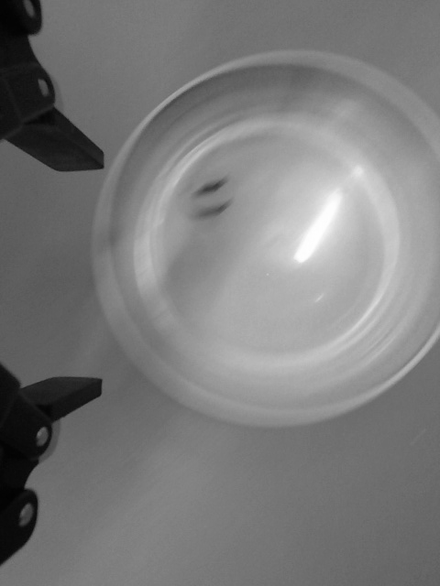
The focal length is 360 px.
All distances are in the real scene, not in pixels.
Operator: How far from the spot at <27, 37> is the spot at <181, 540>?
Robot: 26.6 cm
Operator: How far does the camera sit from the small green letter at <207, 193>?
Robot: 21.8 cm
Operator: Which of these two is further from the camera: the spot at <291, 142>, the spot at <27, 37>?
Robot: The spot at <291, 142>
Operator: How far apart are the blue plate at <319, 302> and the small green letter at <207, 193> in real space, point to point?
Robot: 9.5 cm
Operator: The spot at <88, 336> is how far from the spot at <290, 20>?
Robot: 23.8 cm
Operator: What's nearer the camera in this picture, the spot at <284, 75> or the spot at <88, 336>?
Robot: The spot at <284, 75>
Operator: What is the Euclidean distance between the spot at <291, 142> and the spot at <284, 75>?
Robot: 3.5 cm
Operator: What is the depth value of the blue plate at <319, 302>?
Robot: 21.0 cm
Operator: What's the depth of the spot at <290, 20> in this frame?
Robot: 21.8 cm
